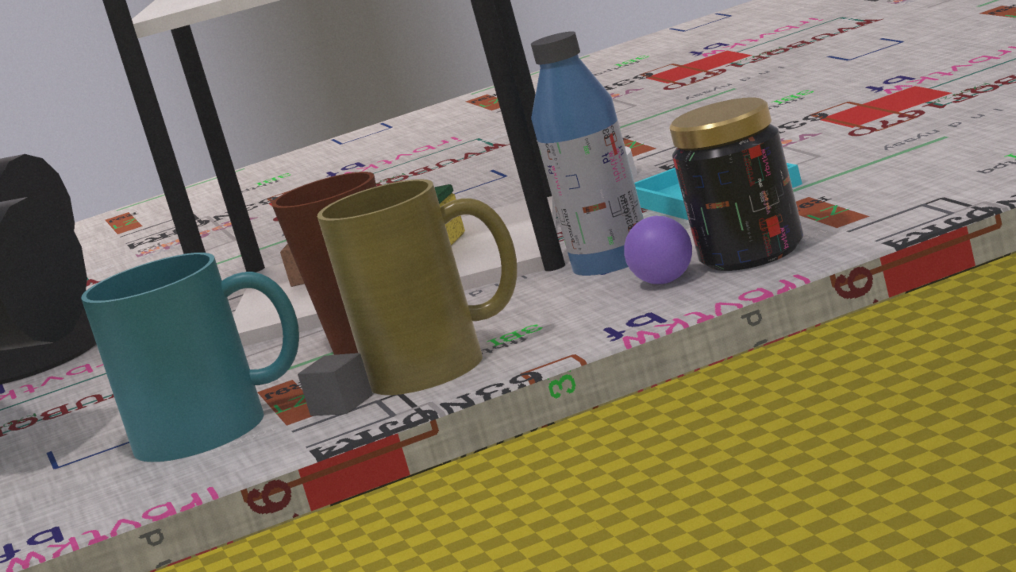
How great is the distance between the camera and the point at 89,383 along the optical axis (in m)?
1.53

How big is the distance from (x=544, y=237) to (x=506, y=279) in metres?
0.15

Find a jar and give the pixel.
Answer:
(735, 184)

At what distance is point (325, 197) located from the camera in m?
1.44

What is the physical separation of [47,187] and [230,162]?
13.7 cm

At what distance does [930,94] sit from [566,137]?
0.39m

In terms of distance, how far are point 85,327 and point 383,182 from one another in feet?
1.25

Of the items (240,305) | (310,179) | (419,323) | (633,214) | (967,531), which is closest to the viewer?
(419,323)

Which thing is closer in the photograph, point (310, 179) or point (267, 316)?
point (267, 316)

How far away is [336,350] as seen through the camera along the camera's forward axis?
1.42 meters

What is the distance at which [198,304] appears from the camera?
4.238ft

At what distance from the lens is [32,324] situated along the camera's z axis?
1329 millimetres

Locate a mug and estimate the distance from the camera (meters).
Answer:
(182, 353), 1.289 meters

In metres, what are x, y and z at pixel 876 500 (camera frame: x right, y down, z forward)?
(0.509, 0.296, 3.036)

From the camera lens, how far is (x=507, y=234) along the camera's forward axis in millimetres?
1323

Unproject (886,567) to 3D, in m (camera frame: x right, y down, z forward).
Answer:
(0.486, 0.361, 2.822)

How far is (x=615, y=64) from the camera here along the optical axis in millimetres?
2151

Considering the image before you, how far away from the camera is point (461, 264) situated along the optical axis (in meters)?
1.52

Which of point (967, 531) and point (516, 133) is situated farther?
point (967, 531)
